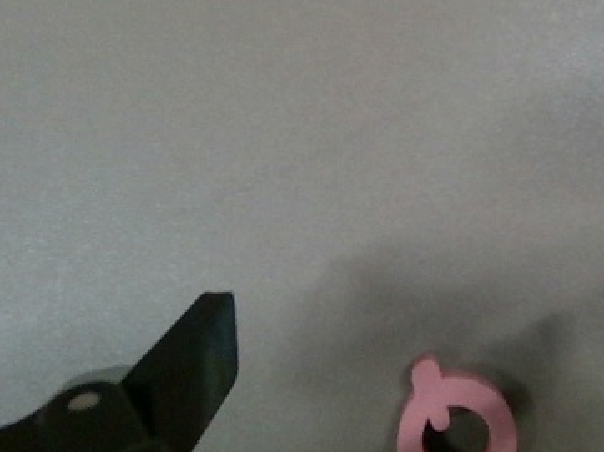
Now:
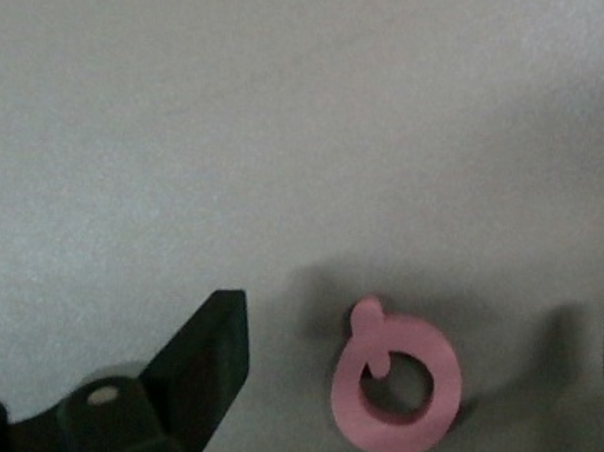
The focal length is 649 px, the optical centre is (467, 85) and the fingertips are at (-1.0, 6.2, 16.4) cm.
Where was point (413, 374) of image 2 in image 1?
[471, 428]
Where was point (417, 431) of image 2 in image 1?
out of view
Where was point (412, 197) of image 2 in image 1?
[460, 260]
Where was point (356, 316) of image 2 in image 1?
[416, 373]
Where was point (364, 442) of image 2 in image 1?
out of view
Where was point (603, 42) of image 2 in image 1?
out of view
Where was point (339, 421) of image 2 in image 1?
out of view
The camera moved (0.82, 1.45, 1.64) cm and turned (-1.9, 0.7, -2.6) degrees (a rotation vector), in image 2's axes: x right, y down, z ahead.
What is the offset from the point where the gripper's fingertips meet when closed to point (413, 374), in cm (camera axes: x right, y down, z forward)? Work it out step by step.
Match in image 1: (471, 428)
Lens distortion: small
With the camera's turn undone = (471, 428) rotated by (1.9, -0.7, 2.6) degrees = (448, 401)
Parallax in x = 448 - 413 = 35 px
Pixels from centre = 448 - 467 = -19 px
Depth = (focal length * move right - pixels from centre * move ahead) / parallax = (649 * 0.82 - (-19) * 1.64) / 35 = (532.18 - (-31.16)) / 35 = 563.34 / 35 = 16.1 cm
Right of the camera = (x - centre x) * depth / focal length = (413 - 467) * 16.1 / 649 = -1.3 cm
Down from the camera = (y - centre y) * depth / focal length = (374 - 85) * 16.1 / 649 = 7.2 cm
From the fingertips = (right, down, depth) - fingertips = (-1.3, 7.2, 16.1) - (-1.0, 6.2, 16.4) = (-0.3, 1.0, -0.3) cm
Would the fingertips close on that exact spot? yes
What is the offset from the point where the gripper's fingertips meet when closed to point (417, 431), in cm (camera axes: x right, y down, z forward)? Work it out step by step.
Match in image 1: out of view, so can't triangulate
Depth ~ 15.9 cm
Right of the camera = (x - centre x) * depth / focal length = (417 - 467) * 15.9 / 649 = -1.2 cm
Down from the camera = (y - centre y) * depth / focal length = (431 - 85) * 15.9 / 649 = 8.5 cm
From the fingertips = (right, down, depth) - fingertips = (-1.2, 8.5, 15.9) - (-1.0, 6.2, 16.4) = (-0.2, 2.3, -0.5) cm
Would the fingertips close on that exact spot? no
